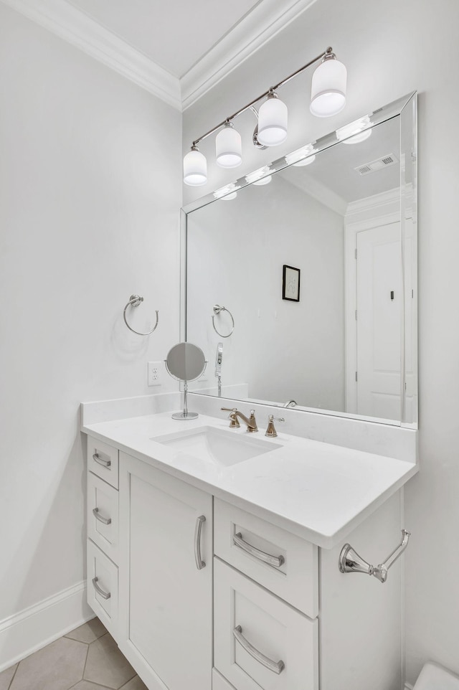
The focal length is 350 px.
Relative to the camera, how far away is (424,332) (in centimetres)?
109

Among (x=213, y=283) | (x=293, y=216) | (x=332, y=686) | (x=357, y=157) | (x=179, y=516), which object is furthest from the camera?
(x=213, y=283)

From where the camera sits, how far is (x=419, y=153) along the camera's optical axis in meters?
1.09

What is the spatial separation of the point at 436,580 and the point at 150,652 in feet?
3.06

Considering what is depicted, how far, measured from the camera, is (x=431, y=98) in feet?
3.50

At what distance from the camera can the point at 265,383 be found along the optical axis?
5.15 feet

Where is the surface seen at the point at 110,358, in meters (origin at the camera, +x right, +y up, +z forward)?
(-0.58, -0.06, 1.67)

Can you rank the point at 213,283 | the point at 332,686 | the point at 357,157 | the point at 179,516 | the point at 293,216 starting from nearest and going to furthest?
1. the point at 332,686
2. the point at 179,516
3. the point at 357,157
4. the point at 293,216
5. the point at 213,283

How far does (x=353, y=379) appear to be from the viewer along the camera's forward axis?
1.26 m

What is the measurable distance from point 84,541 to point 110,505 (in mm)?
380

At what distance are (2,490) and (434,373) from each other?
1625 millimetres

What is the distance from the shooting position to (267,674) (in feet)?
2.53

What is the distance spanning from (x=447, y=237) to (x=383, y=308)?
0.28 meters

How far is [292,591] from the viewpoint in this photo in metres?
0.72

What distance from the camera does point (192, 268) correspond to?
6.37 feet

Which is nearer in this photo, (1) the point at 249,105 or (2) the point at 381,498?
(2) the point at 381,498

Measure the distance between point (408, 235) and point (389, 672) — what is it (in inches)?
52.5

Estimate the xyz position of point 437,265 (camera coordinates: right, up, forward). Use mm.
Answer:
(641, 247, 1067)

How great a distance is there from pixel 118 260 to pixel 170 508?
118 centimetres

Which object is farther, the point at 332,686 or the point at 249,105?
the point at 249,105

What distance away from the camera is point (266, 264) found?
5.16 ft

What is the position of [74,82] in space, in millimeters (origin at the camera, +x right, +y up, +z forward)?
(-703, 1187, 1565)
